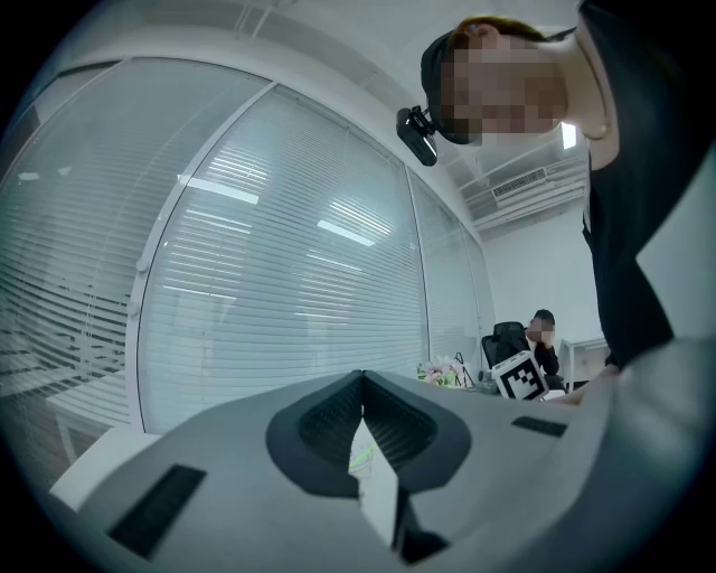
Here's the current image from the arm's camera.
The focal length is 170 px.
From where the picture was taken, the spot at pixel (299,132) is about 60.3 cm away.
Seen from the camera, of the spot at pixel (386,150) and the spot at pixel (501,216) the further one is the spot at pixel (501,216).
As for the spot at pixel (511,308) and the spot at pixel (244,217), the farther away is the spot at pixel (511,308).
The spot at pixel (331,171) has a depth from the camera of 67.9 cm.
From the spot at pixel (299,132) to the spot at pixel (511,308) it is 323.4 cm.
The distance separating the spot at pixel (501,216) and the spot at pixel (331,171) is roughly 297.6 cm.
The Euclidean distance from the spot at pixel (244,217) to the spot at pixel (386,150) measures 121.4 cm.
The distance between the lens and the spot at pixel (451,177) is 239.2 cm.
